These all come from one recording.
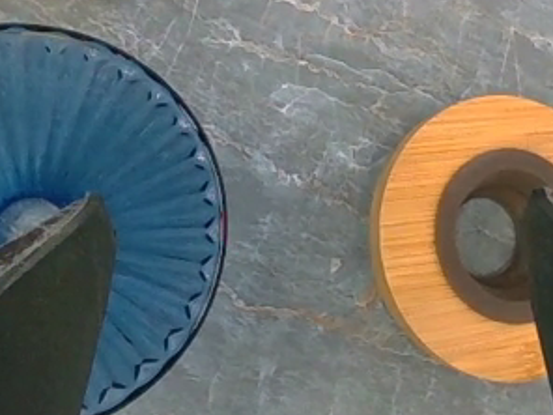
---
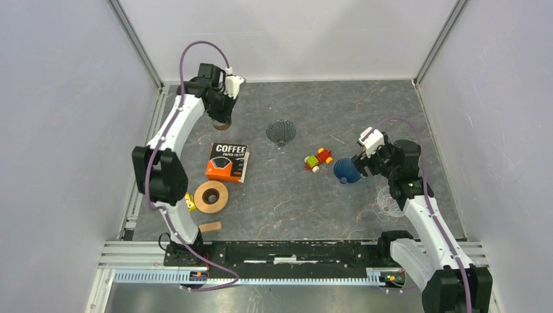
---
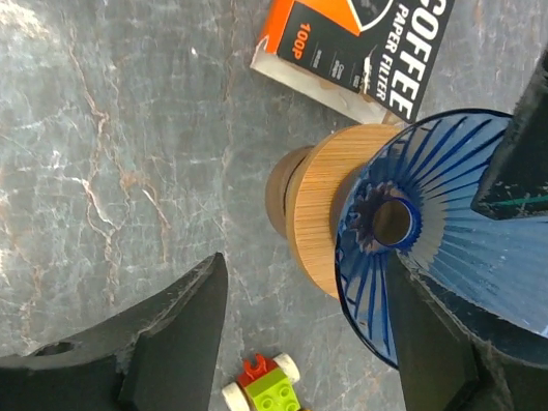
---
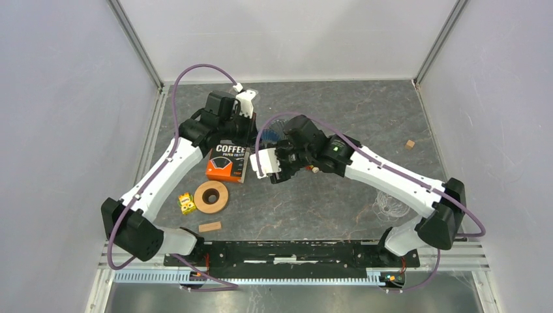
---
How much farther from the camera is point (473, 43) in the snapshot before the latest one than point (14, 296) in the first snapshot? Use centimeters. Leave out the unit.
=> 34.1
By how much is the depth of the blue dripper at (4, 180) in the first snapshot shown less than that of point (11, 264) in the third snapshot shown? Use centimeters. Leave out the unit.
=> 6.3
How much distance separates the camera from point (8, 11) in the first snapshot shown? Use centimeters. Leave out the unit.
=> 26.9
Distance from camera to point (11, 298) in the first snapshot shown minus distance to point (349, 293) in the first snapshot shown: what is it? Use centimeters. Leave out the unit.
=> -18.5
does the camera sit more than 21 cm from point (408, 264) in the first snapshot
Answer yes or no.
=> Yes
